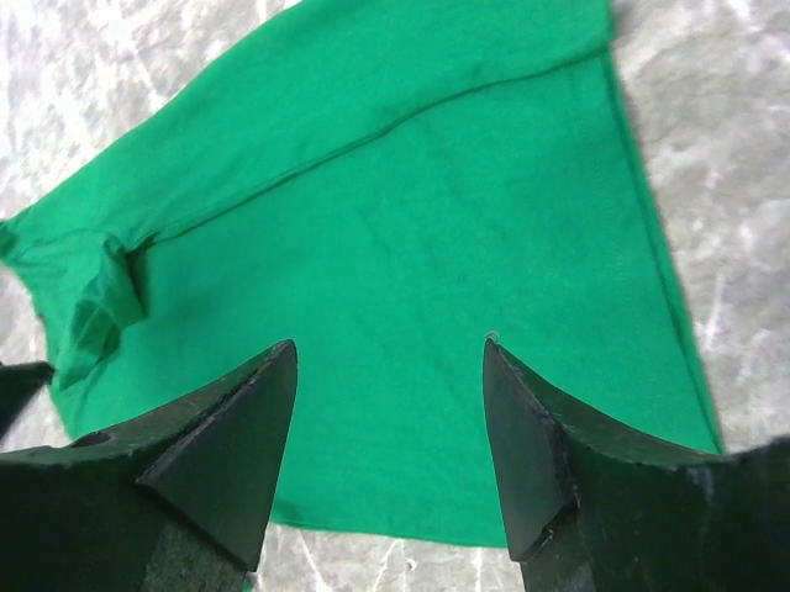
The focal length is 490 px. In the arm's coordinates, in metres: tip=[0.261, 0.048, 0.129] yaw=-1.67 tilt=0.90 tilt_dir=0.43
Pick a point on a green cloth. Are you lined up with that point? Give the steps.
Green cloth: pixel (393, 181)
Going straight down, the gripper lands at: (521, 304)
Gap right in the picture ≈ -0.076 m
Gap up in the picture ≈ 0.065 m
Picture right, in the arm's axes = (cos(yaw), sin(yaw)) = (cos(-1.67), sin(-1.67)) = (-0.099, -0.995)
Picture up, in the arm's axes = (-sin(yaw), cos(yaw)) = (0.995, -0.099)
Move = gap right · picture right + gap up · picture up = -0.076 · (-0.099, -0.995) + 0.065 · (0.995, -0.099) = (0.072, 0.069) m
New position = tip + move = (0.261, 0.048) + (0.072, 0.069) = (0.333, 0.117) m
Distance to move = √(0.072² + 0.069²) = 0.100 m
Lined up (within 0.02 m)? 0.100 ≥ 0.02, so no
